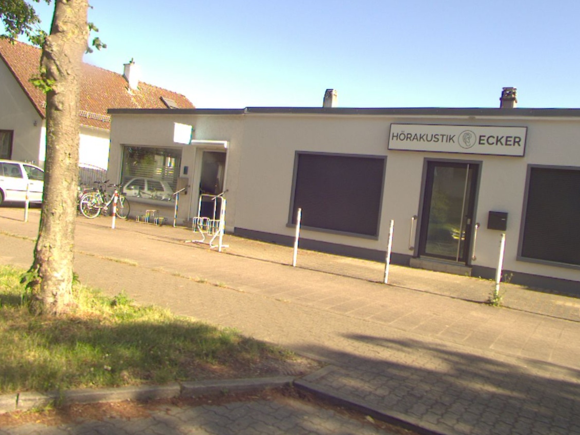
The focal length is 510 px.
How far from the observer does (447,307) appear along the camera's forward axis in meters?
7.47

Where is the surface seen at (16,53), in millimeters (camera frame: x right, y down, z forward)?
(-11476, -6651, 21636)

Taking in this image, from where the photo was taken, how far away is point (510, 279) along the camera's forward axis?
10.4m

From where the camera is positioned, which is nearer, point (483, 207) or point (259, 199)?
point (483, 207)

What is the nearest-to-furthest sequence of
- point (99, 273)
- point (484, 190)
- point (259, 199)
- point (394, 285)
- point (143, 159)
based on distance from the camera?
1. point (99, 273)
2. point (394, 285)
3. point (484, 190)
4. point (259, 199)
5. point (143, 159)

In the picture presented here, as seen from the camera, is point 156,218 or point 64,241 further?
point 156,218

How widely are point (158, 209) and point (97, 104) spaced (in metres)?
9.06

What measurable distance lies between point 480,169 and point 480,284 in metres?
2.44

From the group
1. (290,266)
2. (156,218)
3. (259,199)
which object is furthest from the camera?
(156,218)

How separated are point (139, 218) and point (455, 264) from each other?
10.1m

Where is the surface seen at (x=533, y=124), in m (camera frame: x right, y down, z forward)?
(5.01, -1.84, 10.25)

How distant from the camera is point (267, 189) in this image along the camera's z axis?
13.8m

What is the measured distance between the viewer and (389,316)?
21.6 feet

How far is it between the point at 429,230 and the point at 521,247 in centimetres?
203

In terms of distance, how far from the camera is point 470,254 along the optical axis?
35.6ft

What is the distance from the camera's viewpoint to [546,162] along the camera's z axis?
10.1 meters

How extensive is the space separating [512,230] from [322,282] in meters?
4.55

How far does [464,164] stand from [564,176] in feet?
6.52

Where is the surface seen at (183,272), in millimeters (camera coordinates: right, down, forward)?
(-1737, 864, 8319)

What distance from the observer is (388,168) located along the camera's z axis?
11.9m

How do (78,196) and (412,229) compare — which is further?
(412,229)

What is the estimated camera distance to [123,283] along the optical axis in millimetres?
7066

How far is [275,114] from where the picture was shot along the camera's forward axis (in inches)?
533
